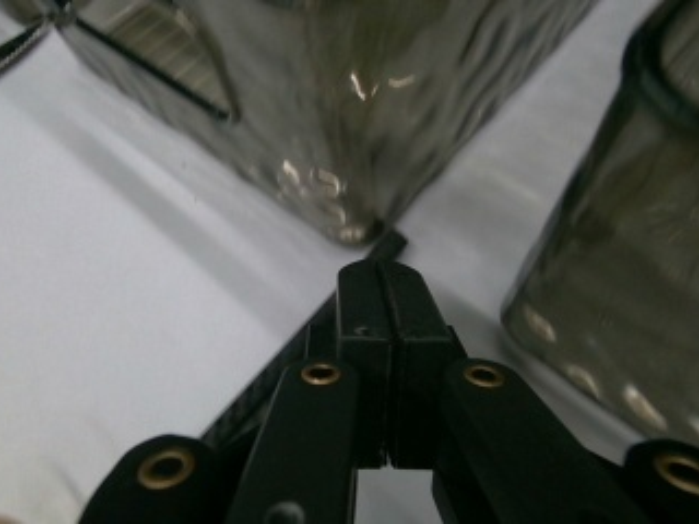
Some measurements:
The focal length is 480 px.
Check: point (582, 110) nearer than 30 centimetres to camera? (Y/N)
Y
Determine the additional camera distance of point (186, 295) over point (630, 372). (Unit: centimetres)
3.2 centimetres
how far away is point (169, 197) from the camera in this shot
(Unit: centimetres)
14.6 centimetres
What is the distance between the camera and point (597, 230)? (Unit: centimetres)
7.8 centimetres
